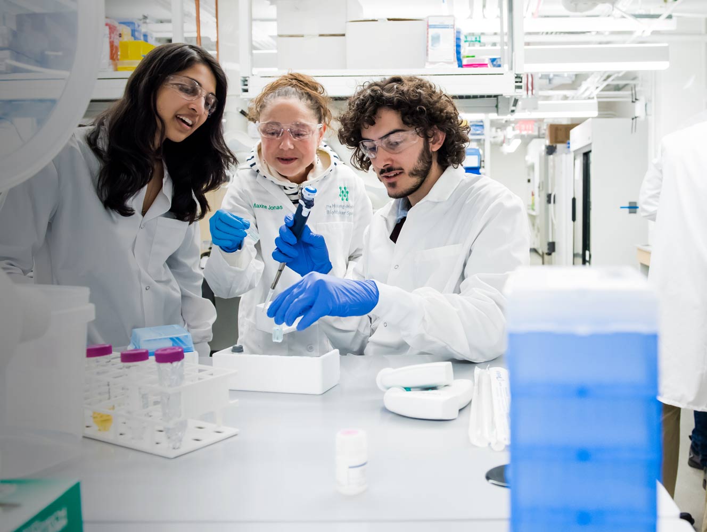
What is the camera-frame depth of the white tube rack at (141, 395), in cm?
98.5
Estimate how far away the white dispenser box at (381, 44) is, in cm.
245.9
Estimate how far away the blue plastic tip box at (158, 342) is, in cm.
124.7
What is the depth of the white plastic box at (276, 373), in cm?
129.1
